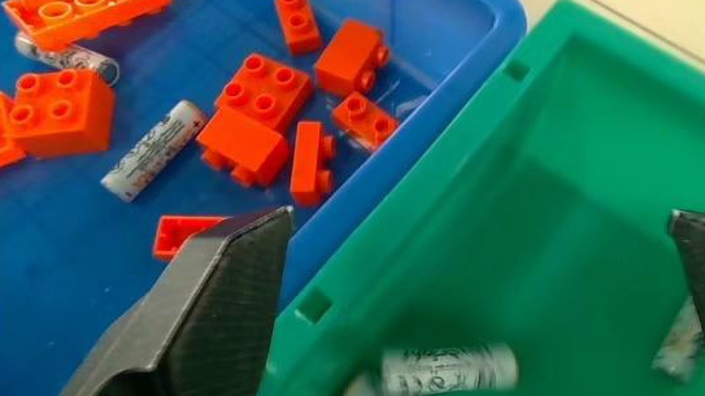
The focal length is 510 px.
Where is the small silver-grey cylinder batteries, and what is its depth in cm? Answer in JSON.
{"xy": [448, 369], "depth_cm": 18.1}
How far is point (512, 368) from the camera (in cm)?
18.5
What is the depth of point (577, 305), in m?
0.203
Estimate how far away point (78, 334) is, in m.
0.192
